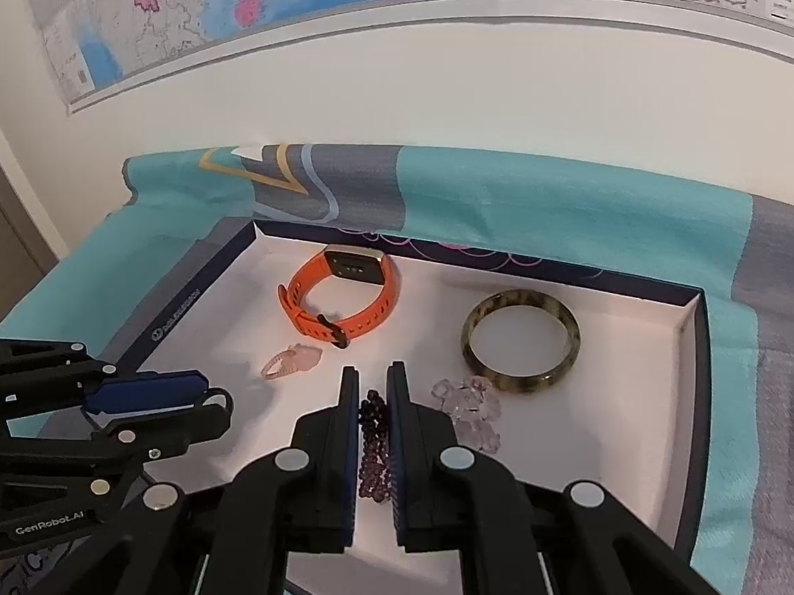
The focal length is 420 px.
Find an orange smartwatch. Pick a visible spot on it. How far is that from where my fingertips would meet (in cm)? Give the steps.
Where the fingertips would meet: at (372, 390), depth: about 12.9 cm
Orange smartwatch: at (353, 263), depth: about 25.8 cm
Forward = object depth - fingertip depth = 25.8 - 12.9 = 12.9 cm
Right of the fingertips: about -1.1 cm
Down from the fingertips: about -4.4 cm
Distance = sqrt(forward^2 + right^2 + down^2) = sqrt(12.9^2 + (-1.1)^2 + (-4.4)^2) = 13.7 cm
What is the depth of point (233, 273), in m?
0.29
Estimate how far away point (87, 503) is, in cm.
9.7
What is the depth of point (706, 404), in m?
0.12
